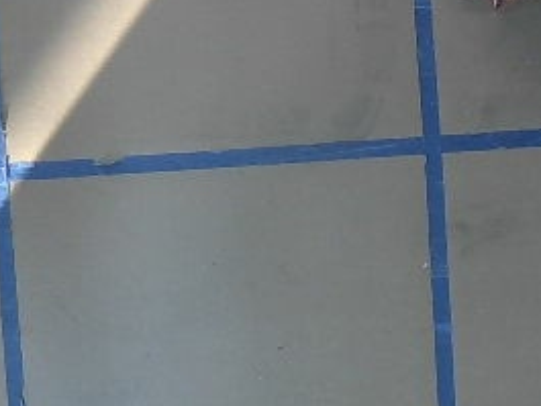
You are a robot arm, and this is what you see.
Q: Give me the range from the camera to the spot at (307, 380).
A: 541 millimetres
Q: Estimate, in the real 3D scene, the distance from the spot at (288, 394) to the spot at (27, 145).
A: 204 millimetres
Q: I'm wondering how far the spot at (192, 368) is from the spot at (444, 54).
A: 228 millimetres
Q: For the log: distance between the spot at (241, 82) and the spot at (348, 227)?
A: 101 millimetres
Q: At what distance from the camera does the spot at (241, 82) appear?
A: 534 millimetres
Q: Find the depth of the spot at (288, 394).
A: 543 millimetres
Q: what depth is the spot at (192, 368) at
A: 549 millimetres
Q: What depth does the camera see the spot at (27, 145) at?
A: 552 millimetres
